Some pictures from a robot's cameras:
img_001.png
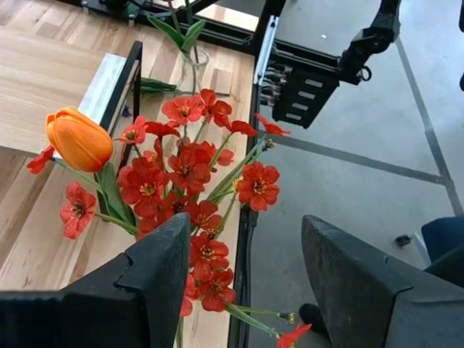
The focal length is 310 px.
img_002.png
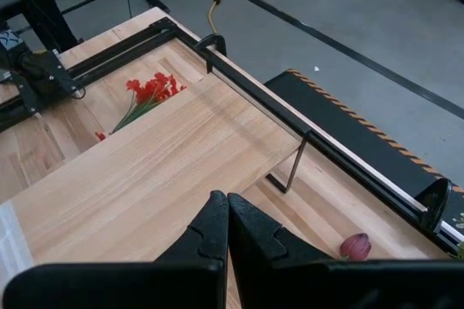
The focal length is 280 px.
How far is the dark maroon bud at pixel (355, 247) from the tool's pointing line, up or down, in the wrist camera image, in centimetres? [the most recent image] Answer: 22.0 cm down
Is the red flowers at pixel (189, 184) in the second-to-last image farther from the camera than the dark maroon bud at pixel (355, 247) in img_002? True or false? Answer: False
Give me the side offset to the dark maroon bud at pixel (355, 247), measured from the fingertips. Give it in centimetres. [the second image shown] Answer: 21.4 cm right
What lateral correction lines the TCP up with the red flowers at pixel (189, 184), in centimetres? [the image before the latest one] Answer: 3.5 cm left
